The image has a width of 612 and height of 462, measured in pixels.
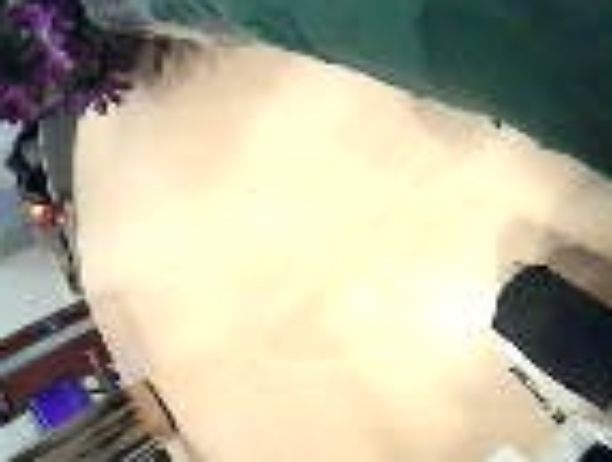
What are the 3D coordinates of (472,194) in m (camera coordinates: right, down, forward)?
(0.037, -0.010, 0.069)

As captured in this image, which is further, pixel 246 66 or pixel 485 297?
pixel 246 66

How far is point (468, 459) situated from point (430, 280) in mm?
63

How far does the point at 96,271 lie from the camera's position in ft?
1.564

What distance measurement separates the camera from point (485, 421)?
0.073 m

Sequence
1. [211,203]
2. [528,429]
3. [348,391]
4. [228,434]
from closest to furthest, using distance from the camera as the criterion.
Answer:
[528,429] < [348,391] < [211,203] < [228,434]

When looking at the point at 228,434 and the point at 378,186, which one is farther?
the point at 228,434

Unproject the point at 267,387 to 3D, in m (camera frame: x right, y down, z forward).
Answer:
(-0.023, 0.080, 0.160)

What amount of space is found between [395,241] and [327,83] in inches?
1.94

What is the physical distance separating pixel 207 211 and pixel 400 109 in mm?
107

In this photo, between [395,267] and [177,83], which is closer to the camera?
[395,267]

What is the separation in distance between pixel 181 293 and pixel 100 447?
0.313 metres

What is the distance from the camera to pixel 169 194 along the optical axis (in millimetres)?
188

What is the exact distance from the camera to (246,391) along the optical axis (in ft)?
0.596

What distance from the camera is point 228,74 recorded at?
0.126 m

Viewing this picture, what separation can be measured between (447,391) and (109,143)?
31.0cm

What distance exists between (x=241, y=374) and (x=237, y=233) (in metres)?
0.089

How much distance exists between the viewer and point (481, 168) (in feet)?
0.217

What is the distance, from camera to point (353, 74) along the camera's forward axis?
0.086 meters

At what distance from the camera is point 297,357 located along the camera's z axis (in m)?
0.132

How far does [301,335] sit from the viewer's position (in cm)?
12.6

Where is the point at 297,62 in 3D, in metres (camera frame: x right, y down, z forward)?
(-0.004, -0.053, 0.100)

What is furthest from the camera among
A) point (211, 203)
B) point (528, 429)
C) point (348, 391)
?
point (211, 203)
